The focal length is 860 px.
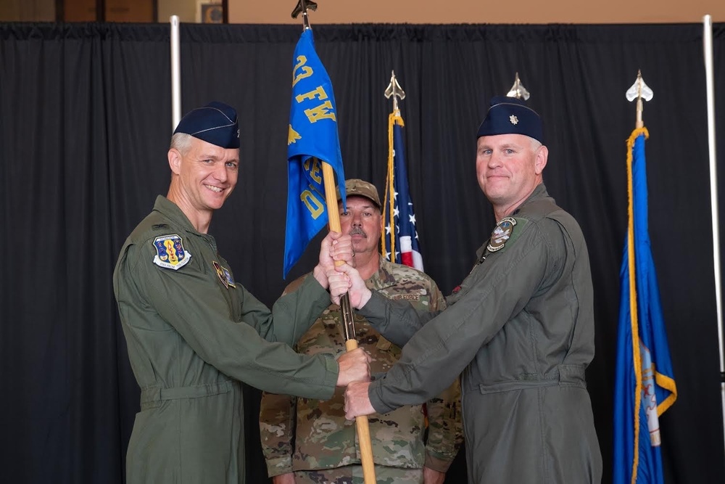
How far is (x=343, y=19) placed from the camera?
17.1 ft

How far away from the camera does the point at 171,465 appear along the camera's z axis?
2.50 m

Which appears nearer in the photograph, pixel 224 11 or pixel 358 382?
pixel 358 382

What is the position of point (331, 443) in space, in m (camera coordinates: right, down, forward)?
(-0.11, 0.75, 3.20)

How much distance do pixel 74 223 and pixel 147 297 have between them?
2126mm

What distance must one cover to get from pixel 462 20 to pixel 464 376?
309cm

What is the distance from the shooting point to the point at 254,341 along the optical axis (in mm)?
2600

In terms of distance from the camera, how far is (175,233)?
2639 mm

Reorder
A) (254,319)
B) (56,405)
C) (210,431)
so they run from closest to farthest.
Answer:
1. (210,431)
2. (254,319)
3. (56,405)

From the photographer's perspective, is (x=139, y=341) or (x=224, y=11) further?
(x=224, y=11)

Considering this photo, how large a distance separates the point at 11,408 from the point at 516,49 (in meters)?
3.30

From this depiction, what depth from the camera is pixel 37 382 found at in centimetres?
444

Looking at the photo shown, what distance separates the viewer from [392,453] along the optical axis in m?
3.16

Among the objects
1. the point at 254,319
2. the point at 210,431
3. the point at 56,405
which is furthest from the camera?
the point at 56,405

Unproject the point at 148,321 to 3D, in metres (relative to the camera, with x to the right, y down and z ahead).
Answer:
(-0.65, 0.24, 2.59)

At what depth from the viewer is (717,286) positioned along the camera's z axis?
4613 mm

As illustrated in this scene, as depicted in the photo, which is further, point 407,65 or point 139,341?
point 407,65

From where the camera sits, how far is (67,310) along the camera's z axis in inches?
176

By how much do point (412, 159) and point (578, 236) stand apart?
202cm

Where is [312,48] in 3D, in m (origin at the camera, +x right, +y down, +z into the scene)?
(-0.17, -0.67, 2.96)

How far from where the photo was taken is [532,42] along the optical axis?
473 centimetres

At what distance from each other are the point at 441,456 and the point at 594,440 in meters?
0.75

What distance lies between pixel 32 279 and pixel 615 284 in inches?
121
